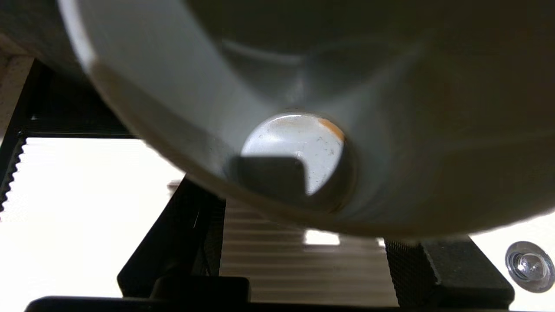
Looking at this photo, what's the depth of the point at [47, 280]?

13 cm.

Estimate depth: the point at [110, 281].

13 cm.

What's the as-the-crow-flies distance from the point at [86, 167] to the point at [155, 206]?

4 cm.

Check: the point at [133, 186] nearer than 20 cm to camera?

Yes.

How far back from the lens is the point at [74, 196]?

15 cm.

Tell me how far into the scene the point at [62, 289] sits, measured from the camera.

13 cm.

What's the depth of the point at [86, 167] in this frame?

15 cm.

